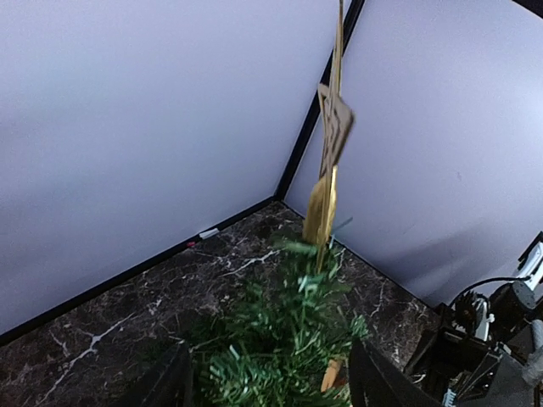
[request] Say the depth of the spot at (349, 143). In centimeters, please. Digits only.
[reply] 90.5
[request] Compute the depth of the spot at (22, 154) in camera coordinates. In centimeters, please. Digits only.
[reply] 30.0
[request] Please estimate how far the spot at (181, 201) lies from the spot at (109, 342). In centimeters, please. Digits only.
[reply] 35.8
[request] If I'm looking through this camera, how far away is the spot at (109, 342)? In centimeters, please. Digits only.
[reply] 46.1
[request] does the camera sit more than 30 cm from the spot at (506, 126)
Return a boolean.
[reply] true
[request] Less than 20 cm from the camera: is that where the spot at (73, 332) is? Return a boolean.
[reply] false
